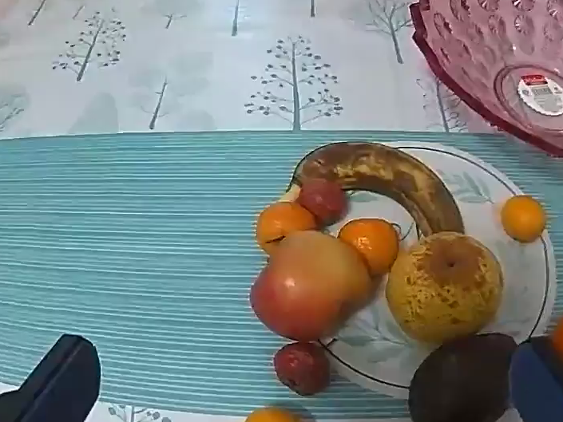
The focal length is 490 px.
**Which lateral direction should the white plate located at <370, 350> be displaced in so that it is horizontally centred in the frame, the camera remaining stationary?**
left

**if the fingers only open to 30 mm, is the red apple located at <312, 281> narrow enough for them?**
no

**Image-space vertical direction needed to move the white plate located at <370, 350> onto the red apple: up or down?**
up

